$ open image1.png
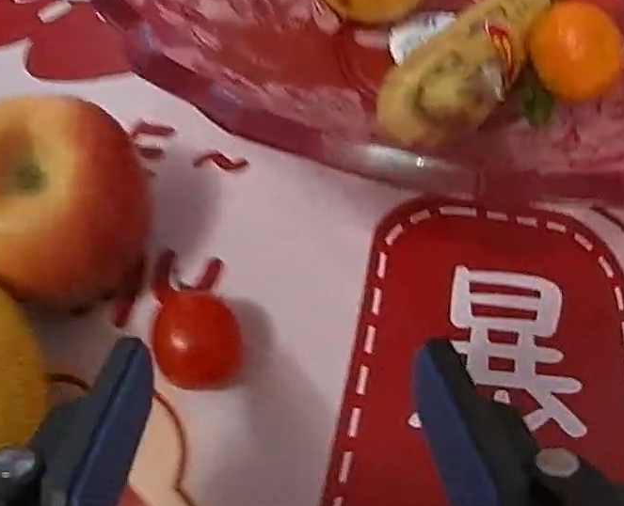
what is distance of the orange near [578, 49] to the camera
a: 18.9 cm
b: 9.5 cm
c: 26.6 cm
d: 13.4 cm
a: 18.9 cm
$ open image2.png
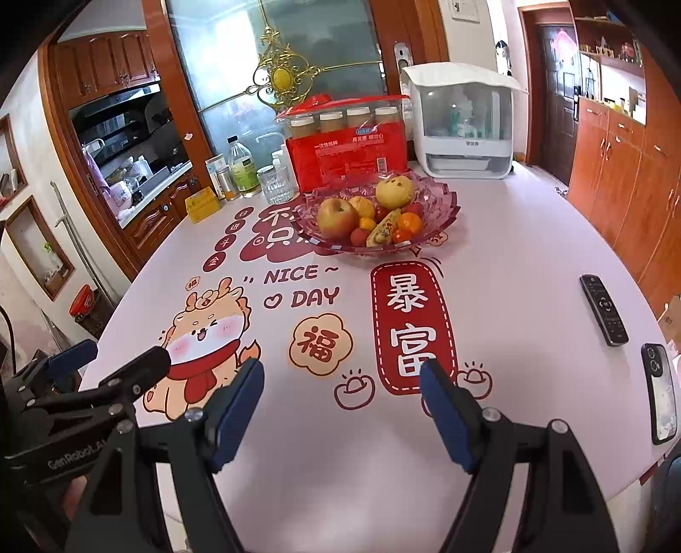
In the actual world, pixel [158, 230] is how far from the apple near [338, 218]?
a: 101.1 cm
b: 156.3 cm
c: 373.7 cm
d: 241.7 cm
b: 156.3 cm
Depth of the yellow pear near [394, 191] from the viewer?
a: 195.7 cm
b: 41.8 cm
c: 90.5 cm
b: 41.8 cm
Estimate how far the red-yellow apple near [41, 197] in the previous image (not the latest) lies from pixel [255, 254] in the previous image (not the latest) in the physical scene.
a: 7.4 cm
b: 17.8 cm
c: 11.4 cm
a: 7.4 cm
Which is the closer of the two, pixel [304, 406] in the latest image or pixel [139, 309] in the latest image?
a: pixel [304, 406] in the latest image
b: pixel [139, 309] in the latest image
a: pixel [304, 406] in the latest image
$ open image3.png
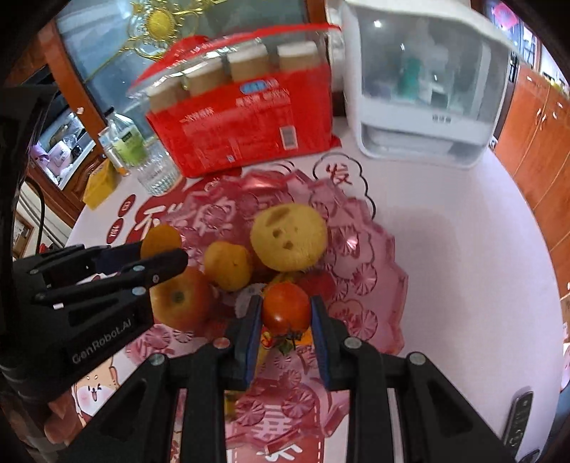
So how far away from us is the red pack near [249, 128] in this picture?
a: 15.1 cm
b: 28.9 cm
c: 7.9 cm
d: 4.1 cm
b: 28.9 cm
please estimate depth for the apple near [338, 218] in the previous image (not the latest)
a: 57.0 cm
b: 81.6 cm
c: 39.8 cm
c: 39.8 cm
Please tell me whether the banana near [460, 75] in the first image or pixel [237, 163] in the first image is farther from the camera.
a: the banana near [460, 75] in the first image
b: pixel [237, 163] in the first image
b: pixel [237, 163] in the first image
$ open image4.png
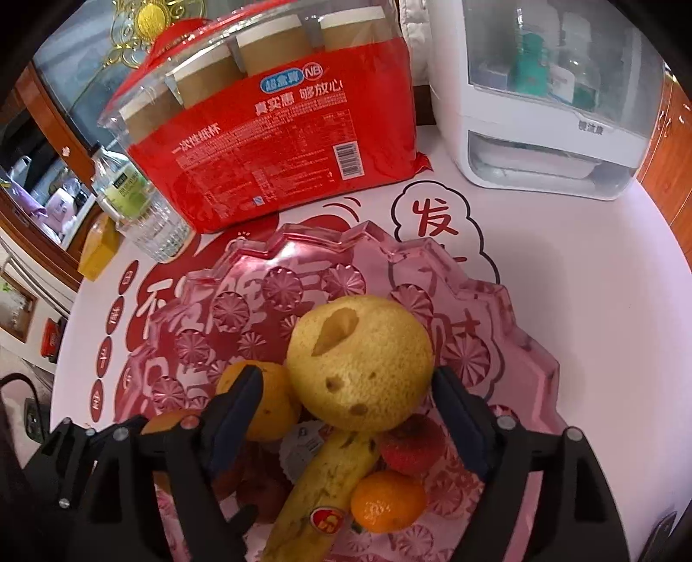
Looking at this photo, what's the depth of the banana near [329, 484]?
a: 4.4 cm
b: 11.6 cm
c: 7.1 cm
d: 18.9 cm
b: 11.6 cm
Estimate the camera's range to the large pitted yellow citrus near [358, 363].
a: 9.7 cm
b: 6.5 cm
a: 9.7 cm
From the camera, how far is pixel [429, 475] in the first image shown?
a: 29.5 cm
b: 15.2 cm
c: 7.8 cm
b: 15.2 cm
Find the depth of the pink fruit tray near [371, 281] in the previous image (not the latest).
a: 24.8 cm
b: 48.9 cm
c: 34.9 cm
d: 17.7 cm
d: 17.7 cm
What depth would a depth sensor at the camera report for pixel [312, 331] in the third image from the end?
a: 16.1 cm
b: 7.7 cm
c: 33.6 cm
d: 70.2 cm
c: 33.6 cm
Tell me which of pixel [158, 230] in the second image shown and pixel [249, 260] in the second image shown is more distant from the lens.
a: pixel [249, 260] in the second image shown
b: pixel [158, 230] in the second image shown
b: pixel [158, 230] in the second image shown
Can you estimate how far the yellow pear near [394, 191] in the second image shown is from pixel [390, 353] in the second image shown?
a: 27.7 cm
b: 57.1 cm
a: 27.7 cm
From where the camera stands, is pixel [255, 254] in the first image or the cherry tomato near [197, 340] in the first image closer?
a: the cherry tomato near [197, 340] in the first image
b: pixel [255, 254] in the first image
a: the cherry tomato near [197, 340] in the first image
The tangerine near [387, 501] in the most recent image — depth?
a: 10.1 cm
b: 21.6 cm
a: 10.1 cm
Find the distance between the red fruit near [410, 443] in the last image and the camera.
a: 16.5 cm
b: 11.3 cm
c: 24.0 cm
b: 11.3 cm
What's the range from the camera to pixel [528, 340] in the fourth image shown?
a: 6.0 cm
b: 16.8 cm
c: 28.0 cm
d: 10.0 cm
d: 10.0 cm
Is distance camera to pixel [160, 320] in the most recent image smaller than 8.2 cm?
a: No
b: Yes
a: No
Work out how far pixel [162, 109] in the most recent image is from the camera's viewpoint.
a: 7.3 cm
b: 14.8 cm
b: 14.8 cm
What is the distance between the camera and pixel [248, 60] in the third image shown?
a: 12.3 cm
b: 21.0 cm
b: 21.0 cm
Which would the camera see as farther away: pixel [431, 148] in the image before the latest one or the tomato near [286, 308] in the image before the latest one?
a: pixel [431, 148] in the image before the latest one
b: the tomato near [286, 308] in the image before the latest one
a: pixel [431, 148] in the image before the latest one
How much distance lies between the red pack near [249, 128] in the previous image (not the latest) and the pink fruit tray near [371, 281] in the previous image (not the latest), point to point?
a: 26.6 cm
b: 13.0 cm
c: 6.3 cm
a: 26.6 cm
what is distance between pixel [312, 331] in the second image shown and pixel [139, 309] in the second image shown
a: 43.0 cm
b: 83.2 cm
a: 43.0 cm
